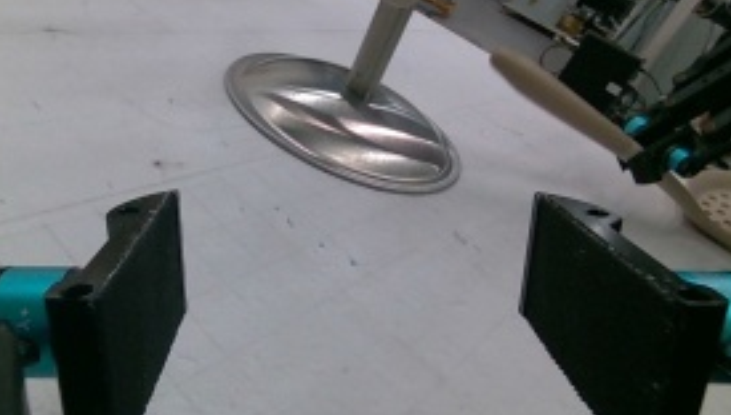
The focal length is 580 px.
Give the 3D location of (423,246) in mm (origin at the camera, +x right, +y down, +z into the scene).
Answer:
(26, 18, 267)

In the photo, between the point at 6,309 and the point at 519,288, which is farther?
the point at 519,288

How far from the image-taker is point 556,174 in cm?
42.3

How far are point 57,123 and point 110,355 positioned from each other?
185 mm

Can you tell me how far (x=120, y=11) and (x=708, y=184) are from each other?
0.461 meters

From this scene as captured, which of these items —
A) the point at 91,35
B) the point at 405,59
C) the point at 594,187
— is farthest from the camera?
the point at 405,59

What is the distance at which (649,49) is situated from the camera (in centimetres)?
303.4

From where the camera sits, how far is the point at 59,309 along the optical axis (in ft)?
0.213

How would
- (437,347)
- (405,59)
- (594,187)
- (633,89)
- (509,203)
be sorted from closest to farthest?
(437,347)
(509,203)
(594,187)
(405,59)
(633,89)

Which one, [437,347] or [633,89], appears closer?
[437,347]

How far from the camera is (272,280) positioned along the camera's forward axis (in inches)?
8.01

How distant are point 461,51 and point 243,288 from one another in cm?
48.8

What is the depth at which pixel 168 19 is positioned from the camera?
0.356 m

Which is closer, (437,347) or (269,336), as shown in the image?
(269,336)

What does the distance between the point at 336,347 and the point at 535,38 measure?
12.792 ft

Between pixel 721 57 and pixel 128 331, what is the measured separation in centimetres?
43.0

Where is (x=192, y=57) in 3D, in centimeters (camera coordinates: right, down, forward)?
(-10.1, -8.8, 32.6)

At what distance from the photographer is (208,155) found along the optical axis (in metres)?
0.249

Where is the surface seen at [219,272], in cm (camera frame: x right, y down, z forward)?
(-5.1, 2.2, 19.5)

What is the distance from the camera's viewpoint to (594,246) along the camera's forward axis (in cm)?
8.8

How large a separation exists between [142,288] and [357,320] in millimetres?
132

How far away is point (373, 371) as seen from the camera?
0.191 meters

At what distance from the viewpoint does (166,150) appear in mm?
239
